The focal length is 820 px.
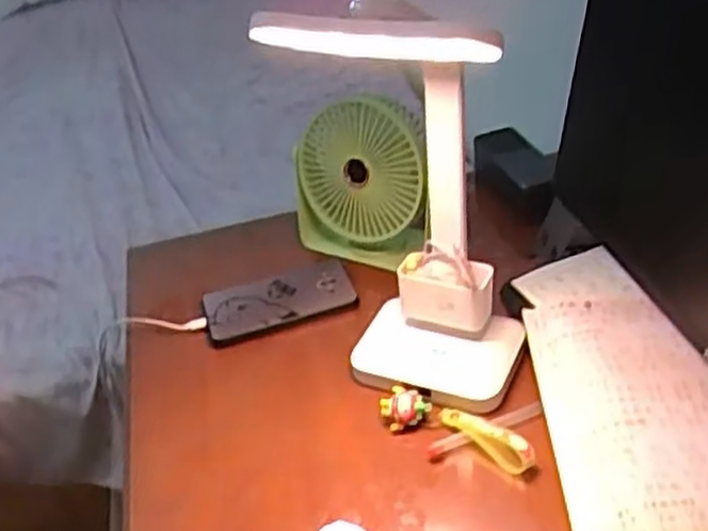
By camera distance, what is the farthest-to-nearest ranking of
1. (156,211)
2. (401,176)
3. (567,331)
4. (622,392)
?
(156,211) > (401,176) > (567,331) > (622,392)

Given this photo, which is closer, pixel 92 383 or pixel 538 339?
pixel 538 339

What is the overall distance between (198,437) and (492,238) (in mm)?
373

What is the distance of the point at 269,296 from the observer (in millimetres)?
850

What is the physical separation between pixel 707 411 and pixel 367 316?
0.33m

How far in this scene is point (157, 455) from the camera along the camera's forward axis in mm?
728

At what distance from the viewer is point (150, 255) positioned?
0.94 meters

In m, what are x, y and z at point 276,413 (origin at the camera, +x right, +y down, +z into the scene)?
(-0.069, 0.133, 0.737)

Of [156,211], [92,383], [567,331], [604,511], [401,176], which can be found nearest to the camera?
[604,511]

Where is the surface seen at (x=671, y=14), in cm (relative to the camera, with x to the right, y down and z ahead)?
(25.8, -20.4, 66.7)

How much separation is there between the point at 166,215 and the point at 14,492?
572mm

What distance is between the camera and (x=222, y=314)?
84.2 cm

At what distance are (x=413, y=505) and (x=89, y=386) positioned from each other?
2.716ft

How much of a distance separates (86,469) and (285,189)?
0.61 meters

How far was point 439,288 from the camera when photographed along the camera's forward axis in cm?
70.8

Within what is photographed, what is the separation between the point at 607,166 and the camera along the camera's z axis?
0.82m

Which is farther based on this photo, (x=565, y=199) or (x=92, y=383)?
(x=92, y=383)

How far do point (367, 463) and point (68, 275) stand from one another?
1.04 metres

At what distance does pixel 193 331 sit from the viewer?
0.84m

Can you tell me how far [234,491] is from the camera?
67.5cm

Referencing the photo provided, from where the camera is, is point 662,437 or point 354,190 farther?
point 354,190

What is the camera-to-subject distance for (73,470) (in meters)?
1.37

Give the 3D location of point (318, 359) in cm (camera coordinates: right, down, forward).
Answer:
(-3.4, 8.9, 77.6)
